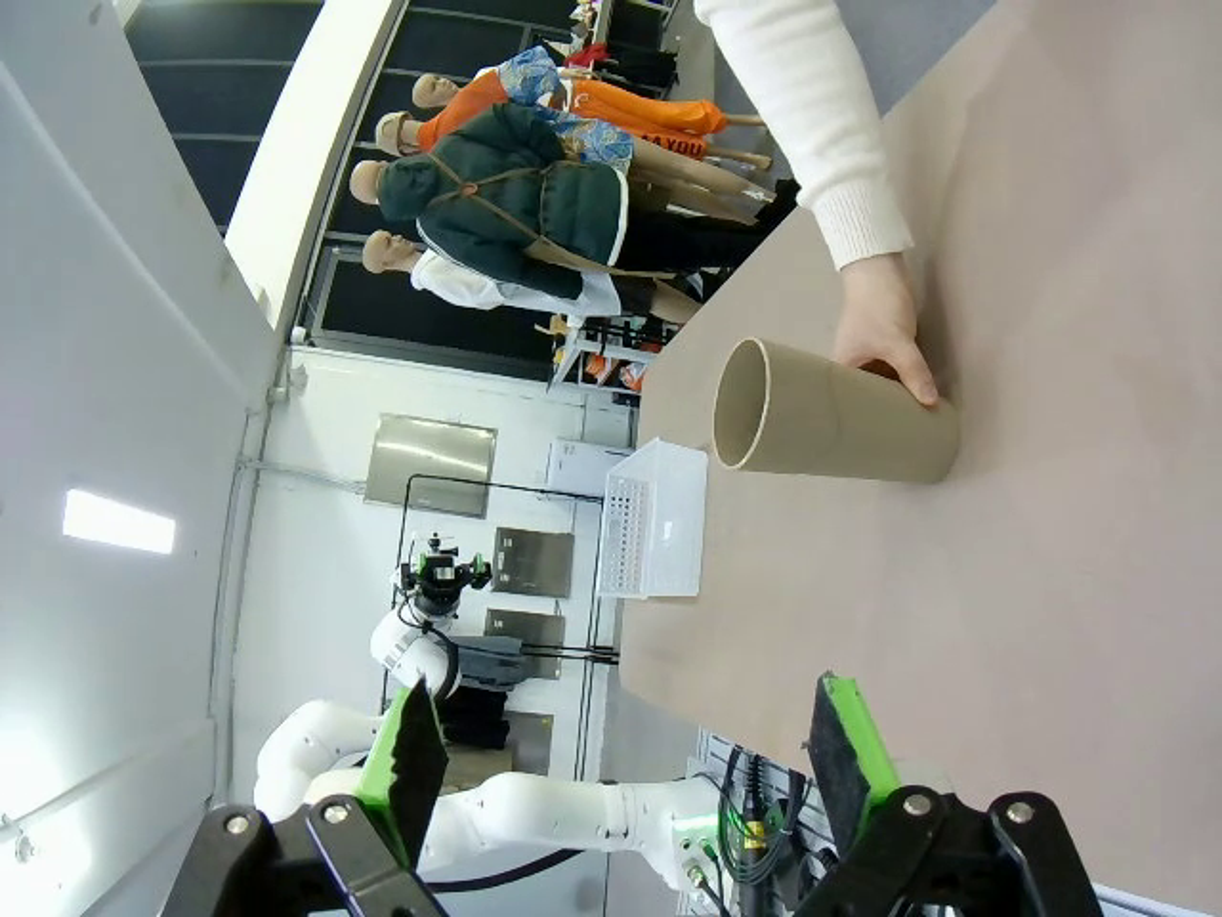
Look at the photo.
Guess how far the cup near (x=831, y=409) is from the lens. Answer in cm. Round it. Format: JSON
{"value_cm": 40}
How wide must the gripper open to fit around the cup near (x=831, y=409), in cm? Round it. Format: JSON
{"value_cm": 7}
